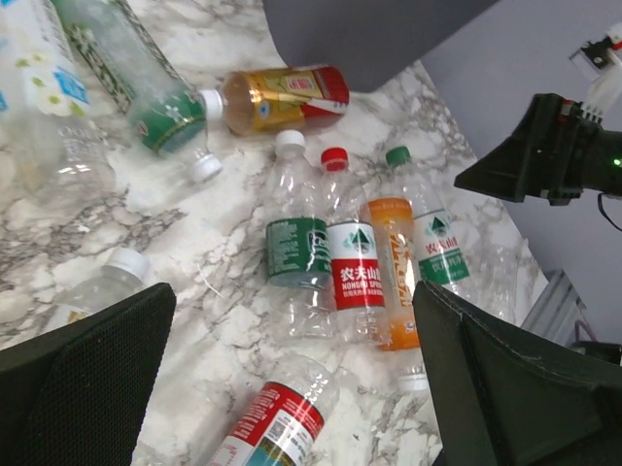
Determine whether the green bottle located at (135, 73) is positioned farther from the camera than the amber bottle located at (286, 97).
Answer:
no
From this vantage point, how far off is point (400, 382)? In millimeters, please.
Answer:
465 millimeters
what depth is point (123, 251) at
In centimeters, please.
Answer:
32.2 centimeters
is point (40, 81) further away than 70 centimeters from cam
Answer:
no
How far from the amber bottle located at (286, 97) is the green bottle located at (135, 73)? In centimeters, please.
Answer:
15.1 centimeters
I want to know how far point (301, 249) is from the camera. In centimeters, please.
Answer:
39.4 centimeters
